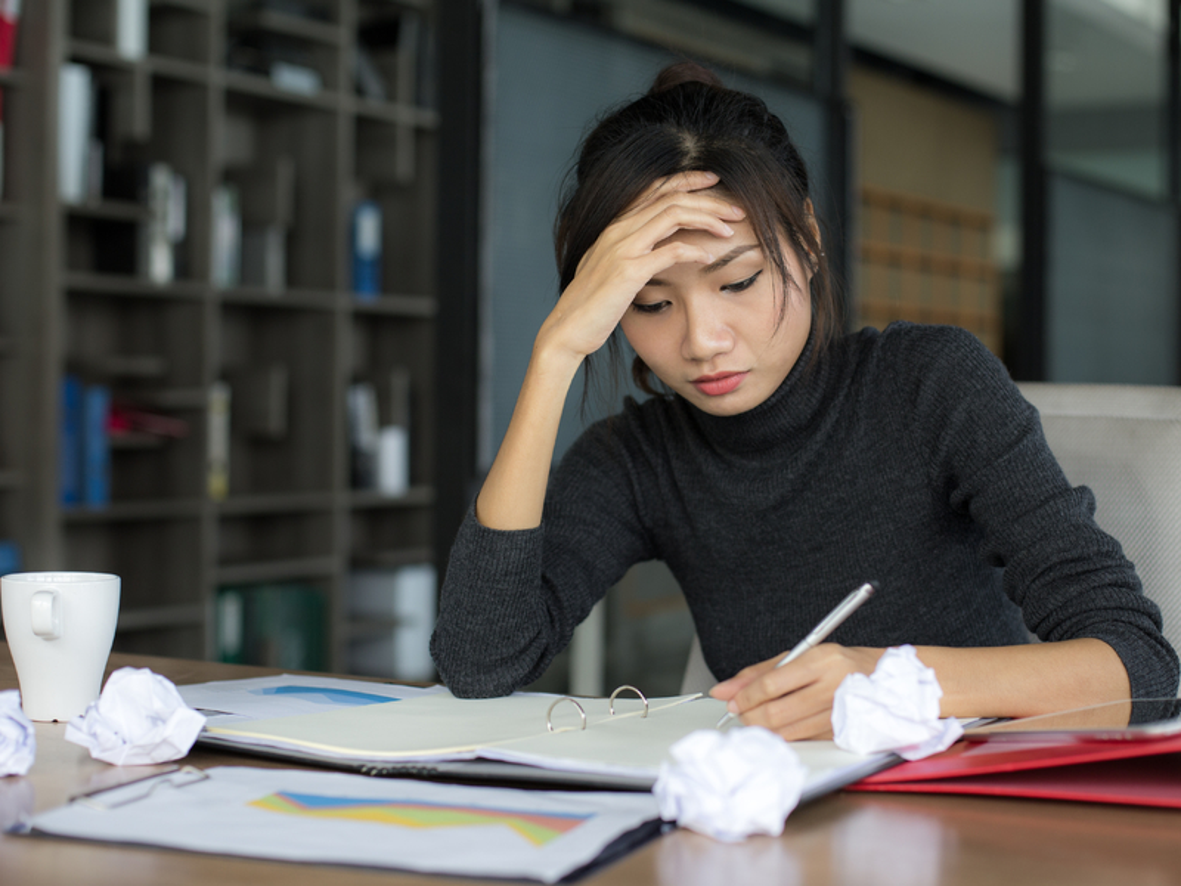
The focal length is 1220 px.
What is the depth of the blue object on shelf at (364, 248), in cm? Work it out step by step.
Edges: (366, 200), (366, 296)
Actual span ≈ 29.2 cm
Span in pixels = 296 - 200 = 96 px
Distance from the camera = focal length × actual span / span in pixels = 1220 × 29.2 / 96 = 371.1 cm
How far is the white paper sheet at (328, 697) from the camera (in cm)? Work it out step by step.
Edges: (200, 710), (442, 687)
Actual span ≈ 18.5 cm
Span in pixels = √((442 - 200)² + (710 - 687)²) = 243 px
Distance from the camera = focal length × actual span / span in pixels = 1220 × 18.5 / 243 = 92.9 cm
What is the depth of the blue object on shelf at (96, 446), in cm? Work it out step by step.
Edges: (96, 384), (95, 507)
Actual span ≈ 31.1 cm
Span in pixels = √((96 - 95)² + (507 - 384)²) = 123 px
Distance from the camera = focal length × actual span / span in pixels = 1220 × 31.1 / 123 = 308.5 cm
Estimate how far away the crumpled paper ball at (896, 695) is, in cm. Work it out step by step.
Edges: (831, 723), (961, 723)
Actual span ≈ 7.2 cm
Span in pixels = 961 - 831 = 130 px
Distance from the camera = focal length × actual span / span in pixels = 1220 × 7.2 / 130 = 67.6 cm
